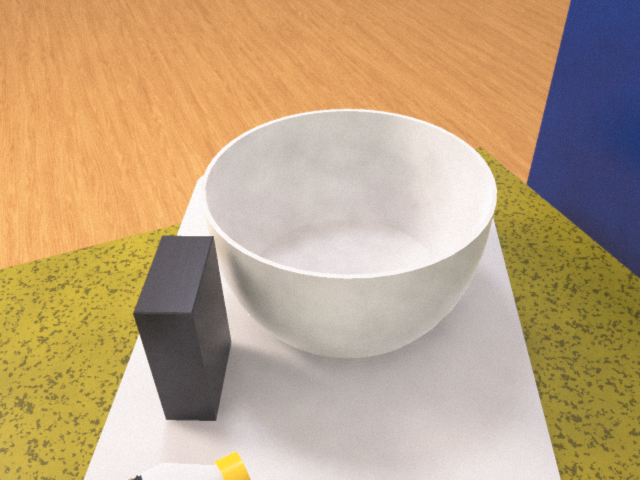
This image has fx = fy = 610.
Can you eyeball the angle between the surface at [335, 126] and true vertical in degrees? 1
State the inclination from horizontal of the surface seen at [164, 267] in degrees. 0
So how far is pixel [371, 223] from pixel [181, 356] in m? 0.253
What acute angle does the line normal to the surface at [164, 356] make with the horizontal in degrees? 0
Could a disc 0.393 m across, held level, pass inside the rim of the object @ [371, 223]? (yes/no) no
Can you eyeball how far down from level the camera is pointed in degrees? 40
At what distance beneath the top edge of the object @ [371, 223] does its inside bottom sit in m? 0.100
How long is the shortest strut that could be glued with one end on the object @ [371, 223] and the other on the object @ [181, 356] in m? 0.004
